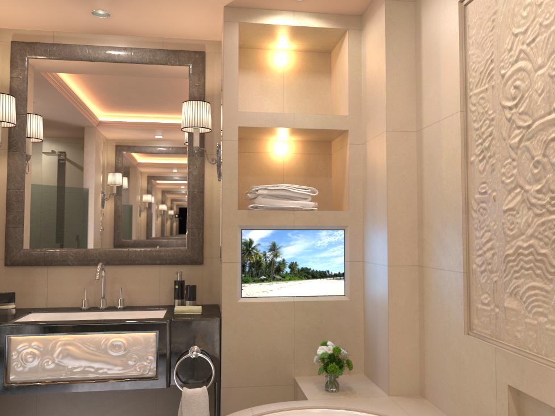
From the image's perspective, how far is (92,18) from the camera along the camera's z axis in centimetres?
286

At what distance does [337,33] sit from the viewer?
2.86 m

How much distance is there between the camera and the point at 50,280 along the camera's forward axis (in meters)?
2.98

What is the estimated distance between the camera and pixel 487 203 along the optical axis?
6.11ft

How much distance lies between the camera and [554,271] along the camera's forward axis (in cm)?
150

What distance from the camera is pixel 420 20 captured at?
7.84 ft

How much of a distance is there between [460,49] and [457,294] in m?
0.98

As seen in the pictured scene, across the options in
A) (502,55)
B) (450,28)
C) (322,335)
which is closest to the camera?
(502,55)

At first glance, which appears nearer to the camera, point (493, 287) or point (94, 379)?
point (493, 287)

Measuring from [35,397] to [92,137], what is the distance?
150 centimetres

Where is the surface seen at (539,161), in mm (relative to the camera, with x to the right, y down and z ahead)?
(814, -145, 1567)

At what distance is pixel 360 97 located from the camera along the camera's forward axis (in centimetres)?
279

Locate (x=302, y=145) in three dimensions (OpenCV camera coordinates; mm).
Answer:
(151, -385, 3112)

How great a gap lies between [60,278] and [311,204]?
5.04 feet

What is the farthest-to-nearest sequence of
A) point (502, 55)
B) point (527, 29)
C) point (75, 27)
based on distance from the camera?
point (75, 27) → point (502, 55) → point (527, 29)

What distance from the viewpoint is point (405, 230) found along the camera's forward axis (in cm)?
240

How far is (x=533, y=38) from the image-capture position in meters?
1.60

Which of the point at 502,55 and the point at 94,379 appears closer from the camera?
the point at 502,55

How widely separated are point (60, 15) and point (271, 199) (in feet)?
5.13

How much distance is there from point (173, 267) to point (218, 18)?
148 cm

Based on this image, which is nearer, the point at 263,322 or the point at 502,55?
the point at 502,55

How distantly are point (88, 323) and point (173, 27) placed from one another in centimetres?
173

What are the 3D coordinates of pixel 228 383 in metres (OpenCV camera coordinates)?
(-0.25, 0.90, 2.61)
